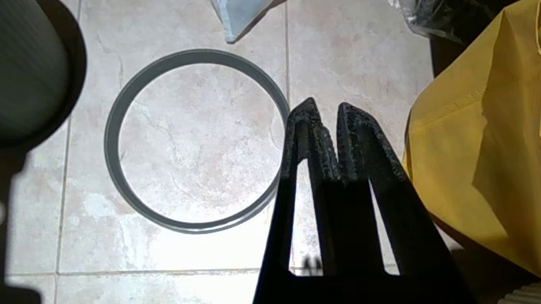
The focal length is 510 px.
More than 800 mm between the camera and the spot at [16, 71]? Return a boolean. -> False
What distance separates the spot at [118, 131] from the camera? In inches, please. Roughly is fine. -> 28 in
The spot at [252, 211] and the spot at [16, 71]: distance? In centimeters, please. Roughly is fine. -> 33 cm
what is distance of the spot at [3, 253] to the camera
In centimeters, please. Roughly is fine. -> 67 cm
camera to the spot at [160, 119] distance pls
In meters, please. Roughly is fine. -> 0.71 m
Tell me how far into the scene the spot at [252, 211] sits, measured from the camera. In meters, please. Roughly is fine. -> 0.69 m
